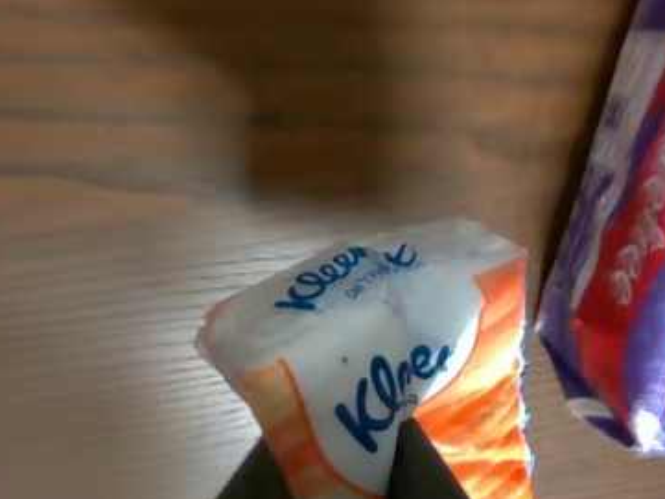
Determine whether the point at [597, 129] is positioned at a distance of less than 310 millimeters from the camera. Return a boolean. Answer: true
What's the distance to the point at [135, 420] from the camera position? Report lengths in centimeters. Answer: about 18.4 centimeters
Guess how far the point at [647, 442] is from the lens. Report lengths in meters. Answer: about 0.143 meters
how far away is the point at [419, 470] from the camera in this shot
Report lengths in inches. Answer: about 2.9 inches
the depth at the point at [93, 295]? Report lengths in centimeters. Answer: about 16.7 centimeters
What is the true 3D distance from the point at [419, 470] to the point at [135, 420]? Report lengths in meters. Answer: about 0.133 meters
